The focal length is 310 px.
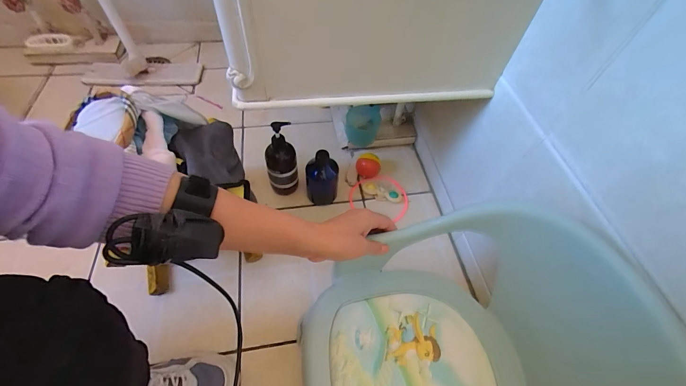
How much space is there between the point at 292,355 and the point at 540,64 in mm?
655

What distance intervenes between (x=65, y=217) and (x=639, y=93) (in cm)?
57.2

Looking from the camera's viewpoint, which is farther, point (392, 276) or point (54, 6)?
point (54, 6)

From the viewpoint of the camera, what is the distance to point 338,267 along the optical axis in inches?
19.76

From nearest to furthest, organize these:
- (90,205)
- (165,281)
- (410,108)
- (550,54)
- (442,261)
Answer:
1. (90,205)
2. (550,54)
3. (165,281)
4. (442,261)
5. (410,108)

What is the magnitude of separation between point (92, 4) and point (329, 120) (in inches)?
35.93

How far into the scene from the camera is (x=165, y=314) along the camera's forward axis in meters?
0.63

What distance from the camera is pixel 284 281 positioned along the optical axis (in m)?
0.68

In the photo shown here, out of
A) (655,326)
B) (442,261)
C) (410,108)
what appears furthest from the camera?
(410,108)

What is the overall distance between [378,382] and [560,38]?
519mm

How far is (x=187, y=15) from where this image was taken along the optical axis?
1153mm

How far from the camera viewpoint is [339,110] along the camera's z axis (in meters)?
0.99

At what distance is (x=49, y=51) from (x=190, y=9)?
49.4 cm

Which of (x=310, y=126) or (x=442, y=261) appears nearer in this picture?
(x=442, y=261)

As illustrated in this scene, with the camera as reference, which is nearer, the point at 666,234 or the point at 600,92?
the point at 666,234

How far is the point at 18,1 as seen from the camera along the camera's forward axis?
93.2 cm

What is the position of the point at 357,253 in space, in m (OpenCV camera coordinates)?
(0.017, 0.073, 0.378)

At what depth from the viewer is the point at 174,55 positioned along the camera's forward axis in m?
1.26

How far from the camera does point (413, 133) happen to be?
957 millimetres

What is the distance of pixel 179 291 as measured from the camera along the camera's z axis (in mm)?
658

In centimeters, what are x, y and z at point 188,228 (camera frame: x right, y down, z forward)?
(-13.7, 3.1, 27.7)

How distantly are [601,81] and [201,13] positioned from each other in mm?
1251

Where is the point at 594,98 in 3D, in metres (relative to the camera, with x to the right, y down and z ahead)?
(0.314, -0.118, 0.389)
